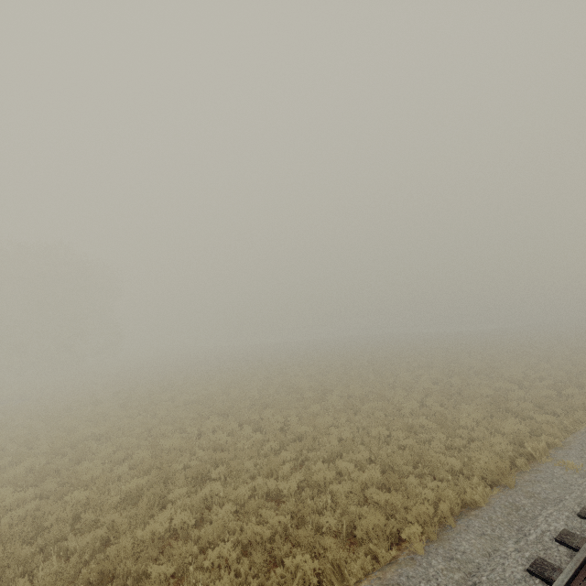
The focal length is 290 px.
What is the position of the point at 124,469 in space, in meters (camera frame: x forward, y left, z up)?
(10.09, 5.79, -6.07)

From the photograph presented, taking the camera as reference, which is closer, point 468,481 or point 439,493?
point 439,493

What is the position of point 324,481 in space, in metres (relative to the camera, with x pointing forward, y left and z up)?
(8.19, -0.88, -5.26)

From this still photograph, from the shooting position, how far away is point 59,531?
281 inches

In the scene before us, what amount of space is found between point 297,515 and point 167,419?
34.4ft

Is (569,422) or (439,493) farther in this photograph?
(569,422)

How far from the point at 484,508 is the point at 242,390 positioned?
16355mm

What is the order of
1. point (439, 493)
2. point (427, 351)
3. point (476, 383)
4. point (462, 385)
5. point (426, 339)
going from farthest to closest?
point (426, 339), point (427, 351), point (476, 383), point (462, 385), point (439, 493)

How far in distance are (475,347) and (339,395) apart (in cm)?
2191

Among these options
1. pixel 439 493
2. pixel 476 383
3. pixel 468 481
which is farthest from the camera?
pixel 476 383

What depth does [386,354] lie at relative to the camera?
31250 millimetres

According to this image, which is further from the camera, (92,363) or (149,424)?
(92,363)

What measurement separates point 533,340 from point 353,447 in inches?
1356

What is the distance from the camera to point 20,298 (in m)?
34.5

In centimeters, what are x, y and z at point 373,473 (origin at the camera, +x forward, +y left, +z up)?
(805, -220, -497)

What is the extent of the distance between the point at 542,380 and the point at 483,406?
7.31 metres

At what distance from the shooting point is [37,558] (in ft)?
20.8

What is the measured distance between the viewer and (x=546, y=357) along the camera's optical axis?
23891mm

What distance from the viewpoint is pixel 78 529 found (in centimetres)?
761

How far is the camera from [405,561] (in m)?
5.33
